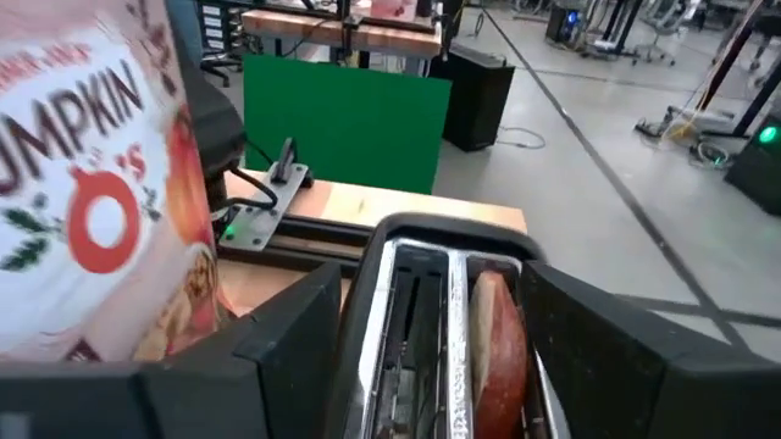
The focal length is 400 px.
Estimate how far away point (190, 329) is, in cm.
22.6
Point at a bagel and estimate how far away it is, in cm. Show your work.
Position in the image: (499, 354)
Edge pixels: (471, 354), (526, 354)
Apparent span = 526 − 471 = 55 px
Real span ≈ 2.6 cm
Distance = focal length × real span / apparent span = 400 × 2.6 / 55 = 18.9 cm
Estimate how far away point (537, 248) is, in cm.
25.1
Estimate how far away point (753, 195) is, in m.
2.500
